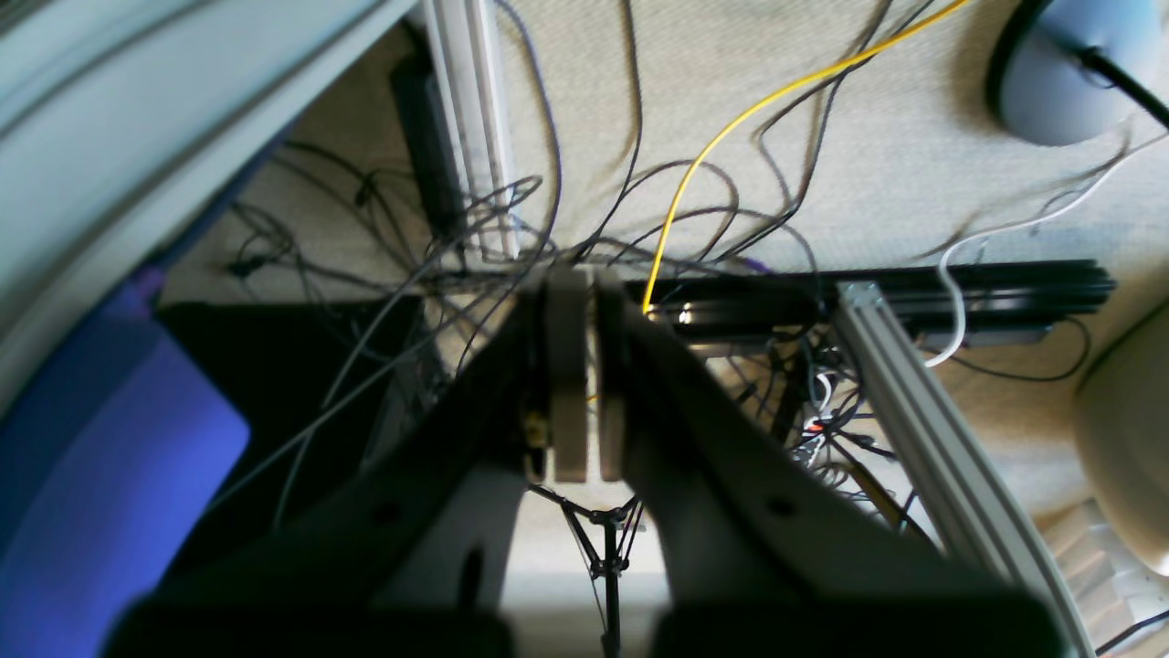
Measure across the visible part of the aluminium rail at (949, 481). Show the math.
Actual span ~ 8.0 cm
Endpoints: (921, 500), (986, 458)
Apparent span = sqrt((986 - 921)**2 + (500 - 458)**2) = 77 px
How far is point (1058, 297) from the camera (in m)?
0.740
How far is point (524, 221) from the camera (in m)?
0.714
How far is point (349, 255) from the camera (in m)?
0.760
